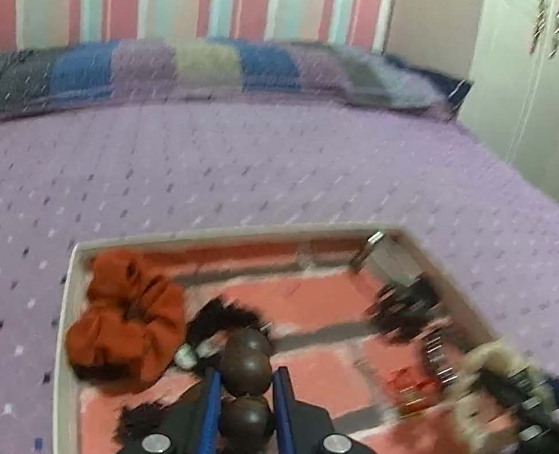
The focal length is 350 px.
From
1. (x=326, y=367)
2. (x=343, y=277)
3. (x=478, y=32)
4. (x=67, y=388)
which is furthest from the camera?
(x=478, y=32)

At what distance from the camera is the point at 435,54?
4.001 feet

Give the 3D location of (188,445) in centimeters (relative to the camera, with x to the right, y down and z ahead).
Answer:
(-2.1, 5.0, 6.9)

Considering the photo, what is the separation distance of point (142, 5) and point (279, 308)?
1.44m

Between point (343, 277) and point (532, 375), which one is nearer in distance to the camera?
point (532, 375)

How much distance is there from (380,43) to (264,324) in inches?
67.21

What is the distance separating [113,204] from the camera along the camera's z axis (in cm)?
37.8

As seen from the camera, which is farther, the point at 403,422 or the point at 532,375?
the point at 403,422

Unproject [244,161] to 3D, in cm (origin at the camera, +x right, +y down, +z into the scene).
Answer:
(-5.2, -10.0, 52.9)

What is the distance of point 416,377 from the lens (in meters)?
0.24

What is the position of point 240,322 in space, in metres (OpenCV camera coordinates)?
(-0.027, 0.066, 0.238)

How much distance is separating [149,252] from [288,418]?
9.26 inches

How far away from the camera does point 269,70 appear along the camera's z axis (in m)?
0.90

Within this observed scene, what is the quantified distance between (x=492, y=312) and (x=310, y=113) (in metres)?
0.66

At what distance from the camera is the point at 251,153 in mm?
561

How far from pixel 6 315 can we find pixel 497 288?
1.677ft

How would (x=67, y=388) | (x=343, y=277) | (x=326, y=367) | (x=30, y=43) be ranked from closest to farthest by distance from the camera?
(x=67, y=388) → (x=326, y=367) → (x=343, y=277) → (x=30, y=43)

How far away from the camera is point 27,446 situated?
0.14m

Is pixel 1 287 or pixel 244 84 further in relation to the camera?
pixel 244 84

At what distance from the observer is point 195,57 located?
0.83m

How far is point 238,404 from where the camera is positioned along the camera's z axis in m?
0.11

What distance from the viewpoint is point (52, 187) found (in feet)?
1.32

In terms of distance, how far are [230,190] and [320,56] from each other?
0.76 meters
